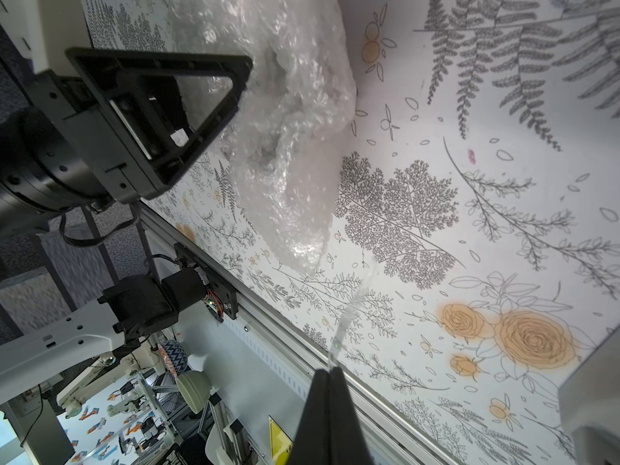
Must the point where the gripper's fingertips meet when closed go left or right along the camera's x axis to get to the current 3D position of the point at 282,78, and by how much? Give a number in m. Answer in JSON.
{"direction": "left", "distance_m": 0.020}

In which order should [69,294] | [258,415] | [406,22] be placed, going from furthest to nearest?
[69,294]
[258,415]
[406,22]

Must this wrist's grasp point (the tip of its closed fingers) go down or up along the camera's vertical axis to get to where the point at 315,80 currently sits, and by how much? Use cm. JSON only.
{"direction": "up", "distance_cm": 11.2}

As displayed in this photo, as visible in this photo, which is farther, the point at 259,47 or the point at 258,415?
the point at 258,415

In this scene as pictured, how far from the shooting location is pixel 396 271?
0.205 m

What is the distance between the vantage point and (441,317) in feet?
0.627

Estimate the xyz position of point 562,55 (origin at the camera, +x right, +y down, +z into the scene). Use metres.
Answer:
(0.110, -0.072, 0.107)

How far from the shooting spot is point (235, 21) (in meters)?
0.128

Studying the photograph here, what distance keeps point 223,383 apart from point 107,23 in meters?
0.725

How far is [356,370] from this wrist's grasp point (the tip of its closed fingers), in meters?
0.217

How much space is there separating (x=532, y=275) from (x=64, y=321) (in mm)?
503

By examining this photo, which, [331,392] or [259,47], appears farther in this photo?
[259,47]

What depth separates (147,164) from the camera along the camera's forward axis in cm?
13.8

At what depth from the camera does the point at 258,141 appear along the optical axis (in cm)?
14.8

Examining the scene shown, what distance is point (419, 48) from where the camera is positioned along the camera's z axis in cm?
14.3

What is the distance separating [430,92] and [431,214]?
6.9 cm

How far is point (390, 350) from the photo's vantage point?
0.240m

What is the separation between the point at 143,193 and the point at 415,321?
20.7 cm

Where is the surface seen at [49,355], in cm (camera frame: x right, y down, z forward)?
(-31.2, 13.7, 33.2)

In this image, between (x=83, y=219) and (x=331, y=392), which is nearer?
(x=331, y=392)

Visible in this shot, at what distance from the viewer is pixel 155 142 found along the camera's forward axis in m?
0.139

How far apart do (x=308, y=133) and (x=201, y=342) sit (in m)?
0.701

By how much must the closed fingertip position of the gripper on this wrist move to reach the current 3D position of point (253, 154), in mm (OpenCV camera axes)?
(-39, -93, 58)

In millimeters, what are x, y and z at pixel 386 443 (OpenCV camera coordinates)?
(89, 228, 295)

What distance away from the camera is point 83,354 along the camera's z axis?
1.177 feet

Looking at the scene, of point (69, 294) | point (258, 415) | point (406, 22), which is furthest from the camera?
point (69, 294)

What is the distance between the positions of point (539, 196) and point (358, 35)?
13.7 centimetres
